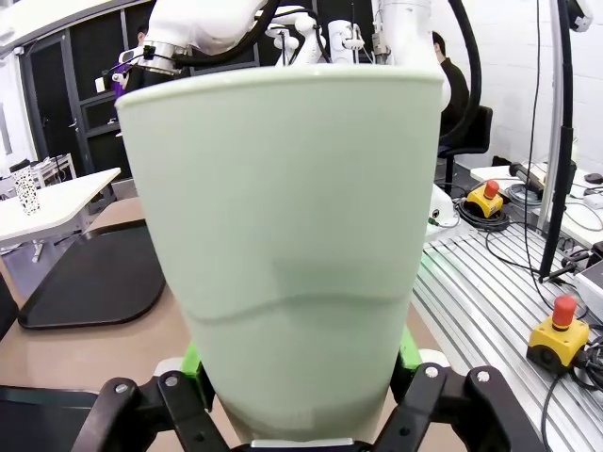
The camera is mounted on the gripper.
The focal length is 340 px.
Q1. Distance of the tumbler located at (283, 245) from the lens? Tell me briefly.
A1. Around 0.069 m.

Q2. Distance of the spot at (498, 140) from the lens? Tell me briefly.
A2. Around 2.754 m.

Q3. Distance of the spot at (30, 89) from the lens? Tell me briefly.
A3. Around 3.532 m.

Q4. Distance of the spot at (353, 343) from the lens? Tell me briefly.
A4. Around 0.084 m.

